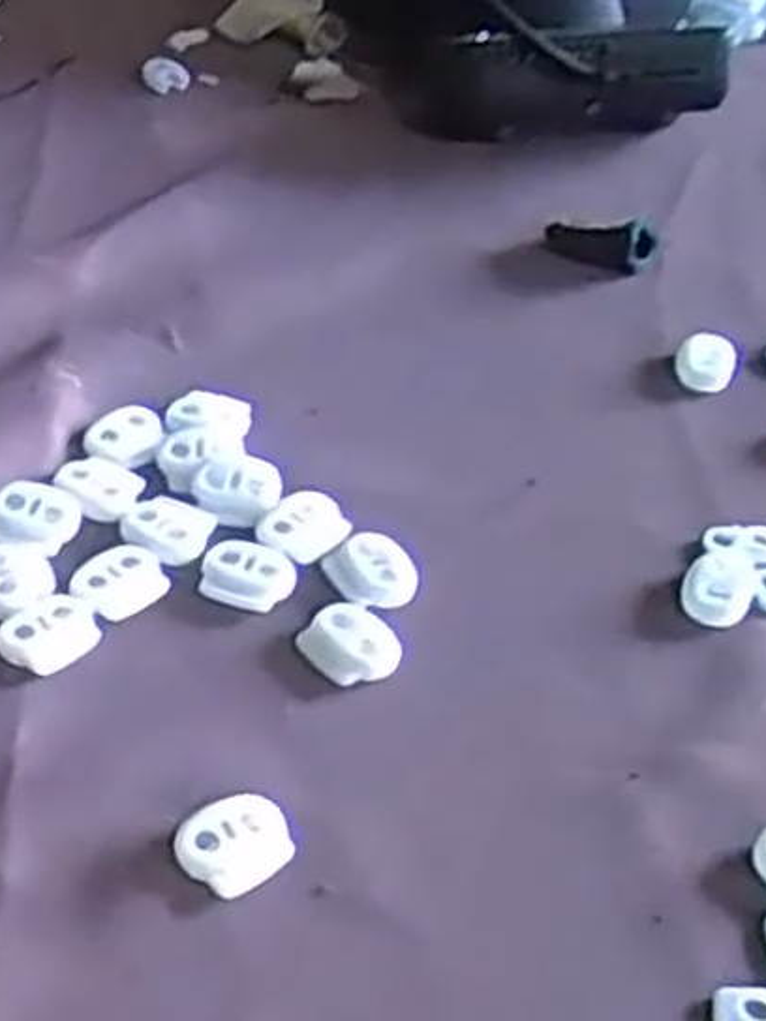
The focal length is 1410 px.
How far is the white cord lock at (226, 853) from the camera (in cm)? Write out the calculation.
Endpoints: (185, 875), (282, 811)
True size ≈ 2.3 cm
Size in pixels = sqrt((282 - 185)^2 + (875 - 811)^2) = 116 px
Distance = focal length * true size / size in pixels = 1410 * 2.3 / 116 = 28.0 cm
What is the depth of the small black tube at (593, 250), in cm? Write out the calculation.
Endpoints: (547, 247), (657, 247)
True size ≈ 3.5 cm
Size in pixels = 657 - 547 = 110 px
Distance = focal length * true size / size in pixels = 1410 * 3.5 / 110 = 44.9 cm
